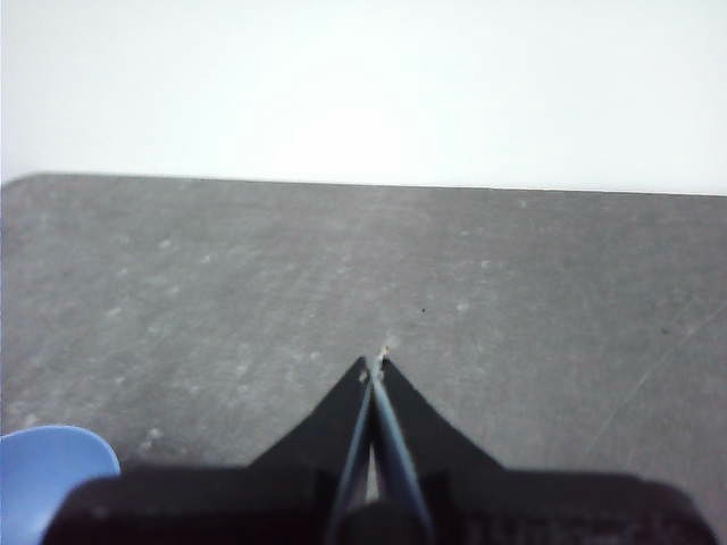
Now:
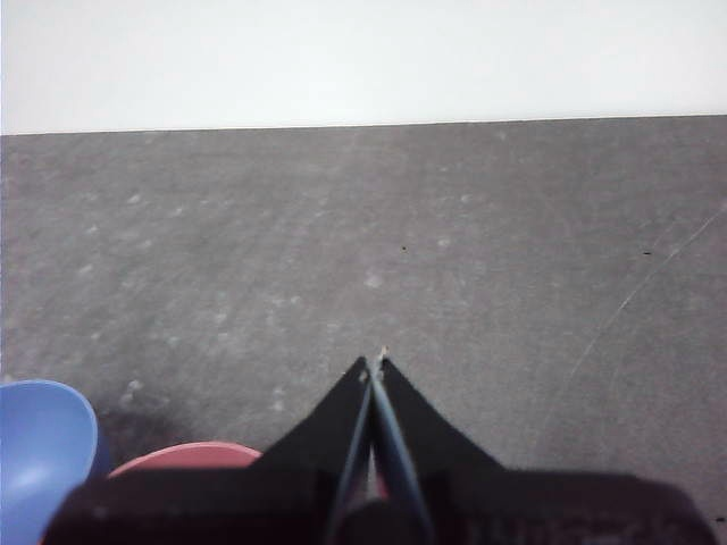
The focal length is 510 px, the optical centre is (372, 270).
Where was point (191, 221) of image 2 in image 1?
[218, 270]
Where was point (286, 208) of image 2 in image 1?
[311, 262]
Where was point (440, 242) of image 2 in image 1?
[459, 306]
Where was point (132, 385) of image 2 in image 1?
[151, 433]
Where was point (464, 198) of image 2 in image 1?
[483, 263]
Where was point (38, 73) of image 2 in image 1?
[83, 118]
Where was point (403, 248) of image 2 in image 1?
[423, 310]
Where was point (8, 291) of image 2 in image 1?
[38, 328]
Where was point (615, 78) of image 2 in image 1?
[634, 156]
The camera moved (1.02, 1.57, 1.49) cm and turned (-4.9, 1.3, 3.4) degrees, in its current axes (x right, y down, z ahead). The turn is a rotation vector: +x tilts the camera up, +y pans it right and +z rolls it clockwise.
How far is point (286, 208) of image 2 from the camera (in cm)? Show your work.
Same point in image 1: (311, 262)
Lens distortion: small
Corrected for the turn = (311, 262) rotated by (4.9, -1.3, -3.4) degrees = (297, 222)
Shift in y = 222 - 208 = 14 px
Pixels from centre = 222 - 270 = -48 px
Depth = (focal length × move down - pixels from centre × move ahead) / shift = (510 × 1.57 - (-48) × 1.49) / 14 = (800.7 - (-71.52)) / 14 = 872.22 / 14 = 62.3 cm
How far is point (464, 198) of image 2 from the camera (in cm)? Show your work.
Same point in image 1: (483, 263)
Lens distortion: small
Corrected for the turn = (483, 263) rotated by (4.9, -1.3, -3.4) degrees = (470, 213)
Shift in y = 213 - 198 = 15 px
Pixels from centre = 213 - 270 = -57 px
Depth = (focal length × move down - pixels from centre × move ahead) / shift = (510 × 1.57 - (-57) × 1.49) / 15 = (800.7 - (-84.93)) / 15 = 885.63 / 15 = 59.0 cm
